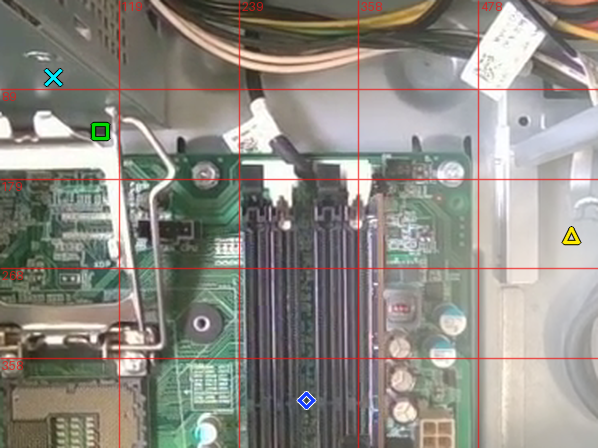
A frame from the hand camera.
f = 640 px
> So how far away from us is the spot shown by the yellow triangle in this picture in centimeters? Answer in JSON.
{"value_cm": 20.1}
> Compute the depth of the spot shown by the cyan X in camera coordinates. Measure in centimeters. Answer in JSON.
{"value_cm": 13.8}
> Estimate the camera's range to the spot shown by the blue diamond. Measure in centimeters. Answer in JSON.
{"value_cm": 18.2}
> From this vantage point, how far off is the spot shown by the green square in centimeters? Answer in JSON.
{"value_cm": 16.8}
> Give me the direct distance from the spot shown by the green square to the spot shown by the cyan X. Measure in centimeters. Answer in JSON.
{"value_cm": 3.2}
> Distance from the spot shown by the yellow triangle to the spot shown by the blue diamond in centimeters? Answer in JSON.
{"value_cm": 10.0}
